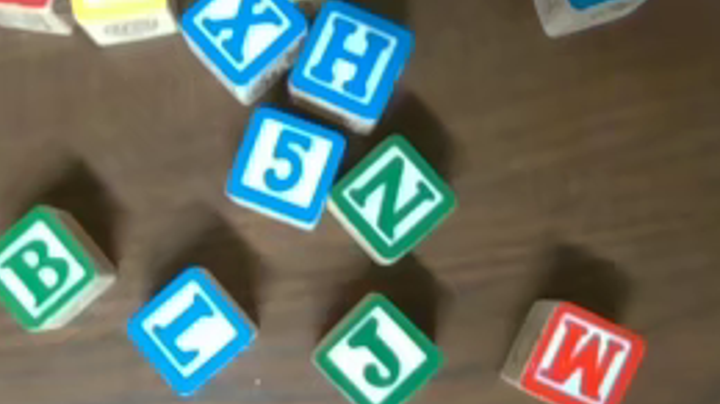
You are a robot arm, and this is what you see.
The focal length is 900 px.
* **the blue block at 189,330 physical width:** 3.2 cm.
